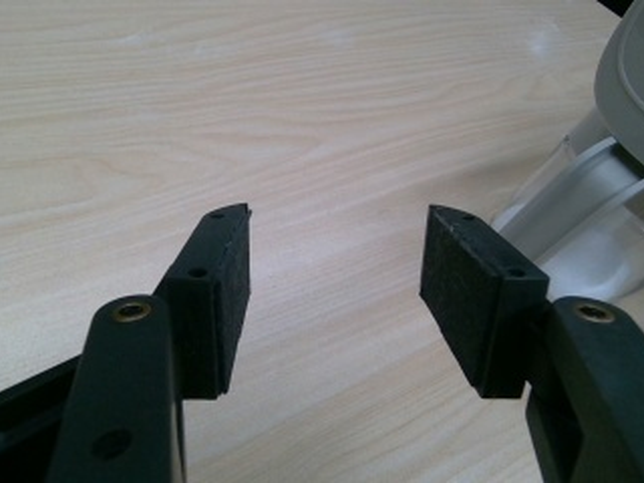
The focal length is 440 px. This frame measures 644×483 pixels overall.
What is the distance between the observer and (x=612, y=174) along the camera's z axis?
15.9 centimetres

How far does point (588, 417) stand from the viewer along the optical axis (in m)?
0.06

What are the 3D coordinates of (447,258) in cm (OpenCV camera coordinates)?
(2.9, 0.4, 10.0)

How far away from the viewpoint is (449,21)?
408 mm

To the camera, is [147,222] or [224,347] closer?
[224,347]

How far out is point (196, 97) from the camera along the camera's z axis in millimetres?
248

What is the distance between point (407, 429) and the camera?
0.17 m

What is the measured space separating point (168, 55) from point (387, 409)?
0.24m

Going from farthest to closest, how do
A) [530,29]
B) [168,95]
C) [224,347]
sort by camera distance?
[530,29], [168,95], [224,347]

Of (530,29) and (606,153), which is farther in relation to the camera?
(530,29)

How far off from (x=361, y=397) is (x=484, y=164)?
0.18 meters

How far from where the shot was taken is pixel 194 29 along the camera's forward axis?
0.29 metres

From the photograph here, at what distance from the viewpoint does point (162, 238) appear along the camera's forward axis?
0.619 feet

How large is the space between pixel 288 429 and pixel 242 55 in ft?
0.76

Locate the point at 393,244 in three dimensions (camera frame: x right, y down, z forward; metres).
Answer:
(0.036, 0.001, 0.224)

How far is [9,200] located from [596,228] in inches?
9.78

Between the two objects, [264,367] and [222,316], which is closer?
[222,316]

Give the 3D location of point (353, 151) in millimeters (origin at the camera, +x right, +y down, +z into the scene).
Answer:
(18, -53, 258)

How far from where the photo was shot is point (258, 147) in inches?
9.38

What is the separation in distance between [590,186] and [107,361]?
0.17 metres

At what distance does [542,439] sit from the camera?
0.07 metres

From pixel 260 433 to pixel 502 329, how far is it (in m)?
0.10

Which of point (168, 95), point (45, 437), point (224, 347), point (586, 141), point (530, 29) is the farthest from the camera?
point (530, 29)
